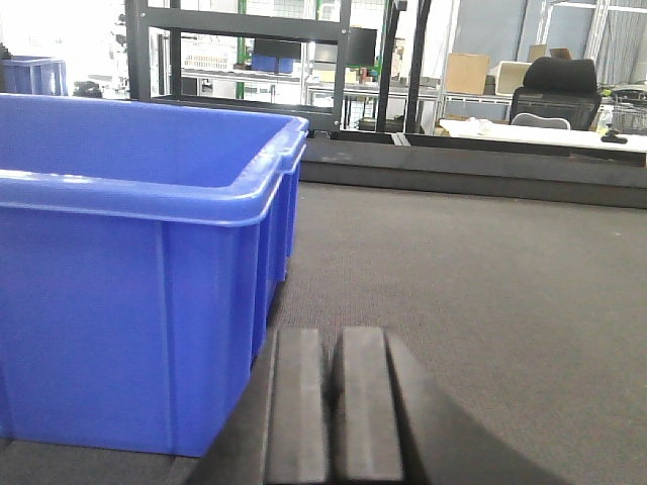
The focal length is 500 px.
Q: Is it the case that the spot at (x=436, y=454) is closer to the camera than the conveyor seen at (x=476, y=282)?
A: Yes
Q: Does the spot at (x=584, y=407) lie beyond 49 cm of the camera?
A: No
